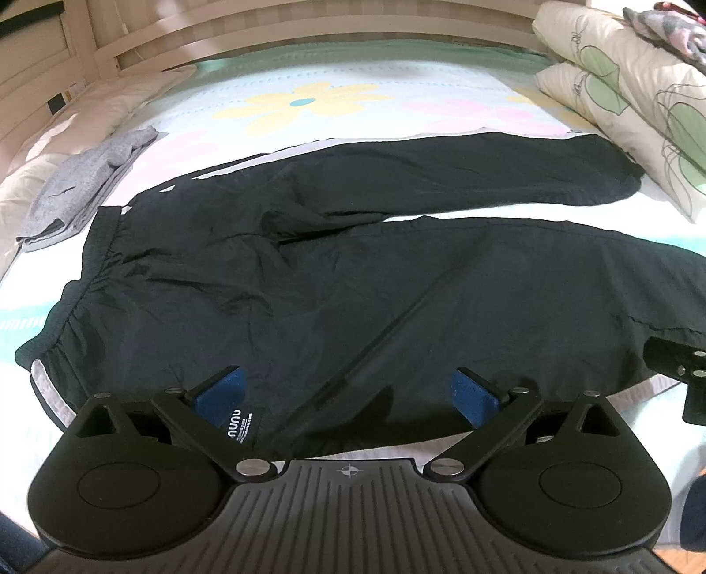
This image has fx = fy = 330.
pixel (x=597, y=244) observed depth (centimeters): 27.5
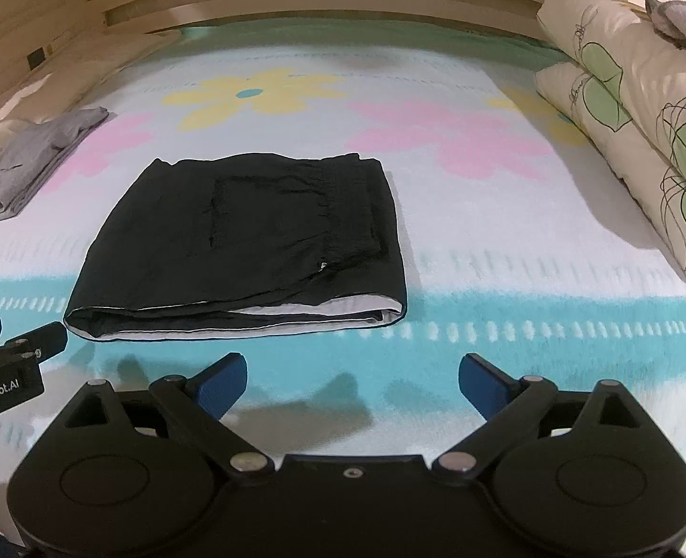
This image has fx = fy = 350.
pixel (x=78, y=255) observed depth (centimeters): 33.0
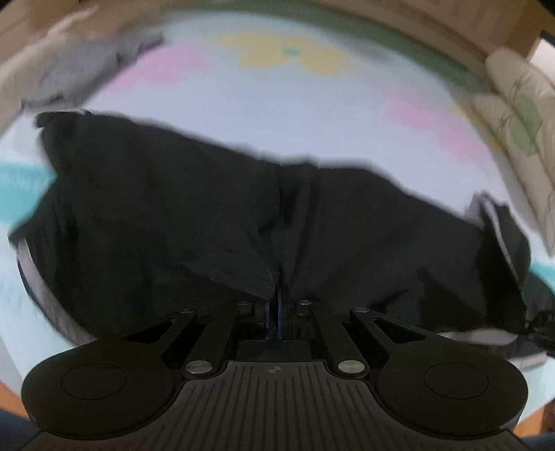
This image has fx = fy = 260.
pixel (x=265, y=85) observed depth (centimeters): 39.4
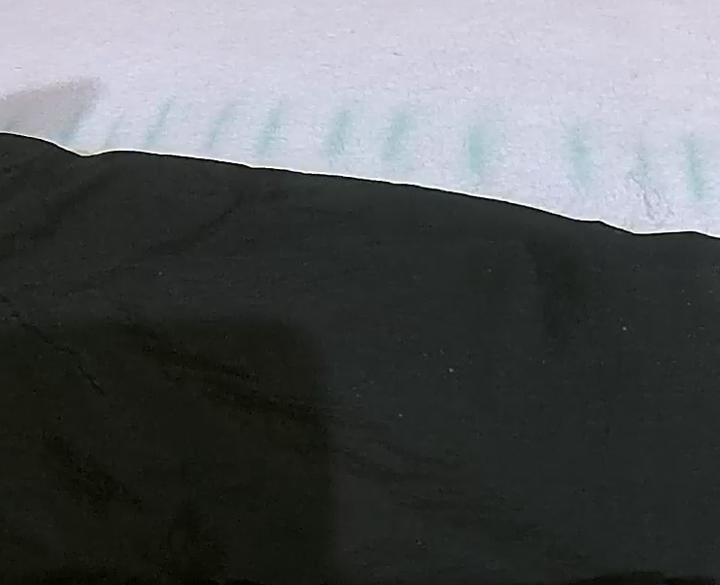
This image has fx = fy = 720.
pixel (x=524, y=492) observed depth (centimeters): 12.9
